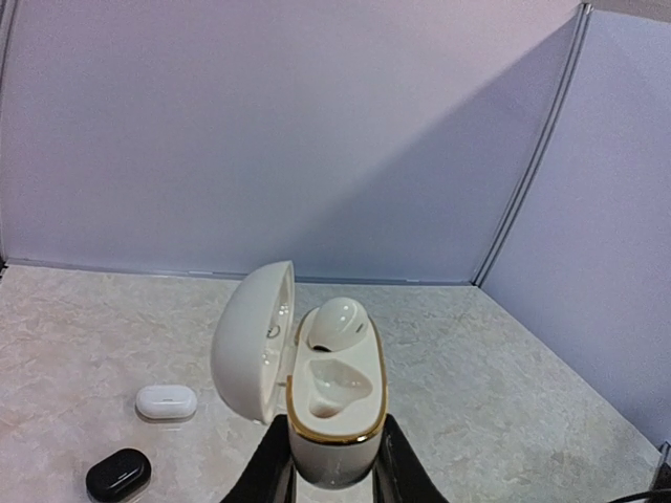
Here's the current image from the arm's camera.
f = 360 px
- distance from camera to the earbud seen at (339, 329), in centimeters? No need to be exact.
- About 9 cm from the camera.
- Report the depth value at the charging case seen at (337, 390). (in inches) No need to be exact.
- 3 in, roughly.
